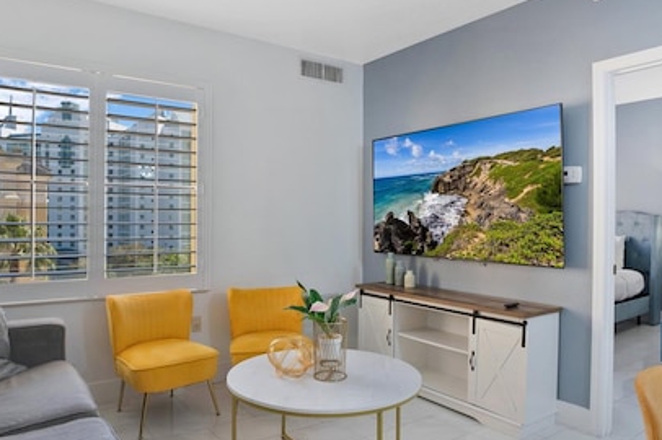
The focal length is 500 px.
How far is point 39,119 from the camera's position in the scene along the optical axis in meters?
3.17

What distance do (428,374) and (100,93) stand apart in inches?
121

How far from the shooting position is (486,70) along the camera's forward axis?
11.7 ft

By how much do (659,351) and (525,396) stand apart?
2.80m

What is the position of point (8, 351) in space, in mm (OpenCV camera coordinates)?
(-1650, 674, 2562)

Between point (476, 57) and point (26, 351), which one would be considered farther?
point (476, 57)

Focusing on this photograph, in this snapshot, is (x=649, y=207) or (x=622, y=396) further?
(x=649, y=207)

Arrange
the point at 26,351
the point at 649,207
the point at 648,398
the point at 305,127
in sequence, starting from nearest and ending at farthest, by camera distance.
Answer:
the point at 648,398 < the point at 26,351 < the point at 305,127 < the point at 649,207

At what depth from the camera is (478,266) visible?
363cm

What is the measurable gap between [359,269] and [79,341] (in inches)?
93.7

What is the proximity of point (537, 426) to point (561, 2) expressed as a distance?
2.62 m

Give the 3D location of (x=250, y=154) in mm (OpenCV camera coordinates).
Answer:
(-643, -527, 3991)

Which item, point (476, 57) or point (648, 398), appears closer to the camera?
point (648, 398)

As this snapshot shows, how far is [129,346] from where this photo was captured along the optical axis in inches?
126

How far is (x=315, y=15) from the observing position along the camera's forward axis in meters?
3.56

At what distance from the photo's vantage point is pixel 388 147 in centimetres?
427

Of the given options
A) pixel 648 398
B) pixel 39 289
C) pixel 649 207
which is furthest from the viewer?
pixel 649 207

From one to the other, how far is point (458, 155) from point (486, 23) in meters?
0.95

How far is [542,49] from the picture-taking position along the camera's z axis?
323 cm

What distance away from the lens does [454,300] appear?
3.38m

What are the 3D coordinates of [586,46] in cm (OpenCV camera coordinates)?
(154, -105, 300)

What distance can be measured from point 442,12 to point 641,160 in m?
4.02

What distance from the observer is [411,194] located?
13.3 feet
